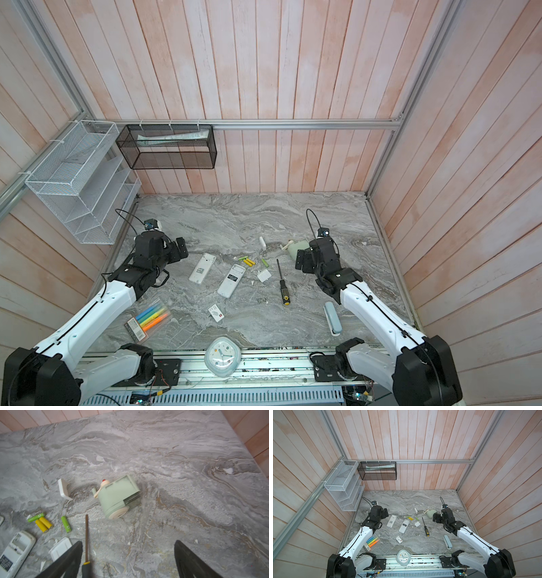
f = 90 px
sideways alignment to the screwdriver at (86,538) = 9.5 centimeters left
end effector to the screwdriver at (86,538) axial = 9.2 centimeters
